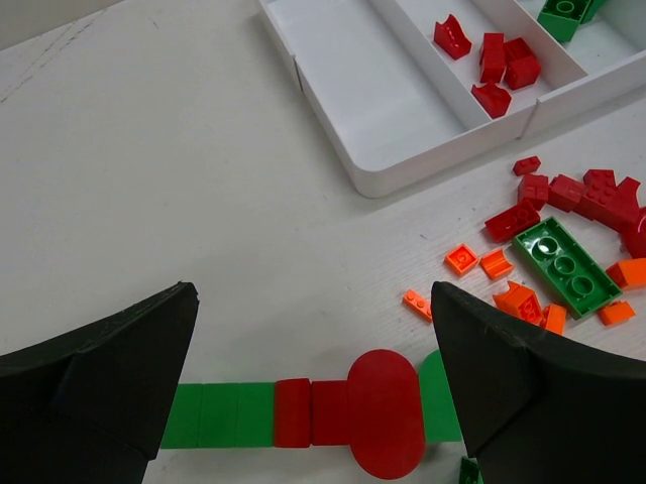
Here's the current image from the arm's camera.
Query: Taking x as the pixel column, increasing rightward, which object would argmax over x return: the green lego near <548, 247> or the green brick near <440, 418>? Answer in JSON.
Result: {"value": "the green lego"}
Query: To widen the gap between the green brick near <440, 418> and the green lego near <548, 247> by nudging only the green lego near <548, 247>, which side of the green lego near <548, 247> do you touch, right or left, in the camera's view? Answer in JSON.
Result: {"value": "left"}
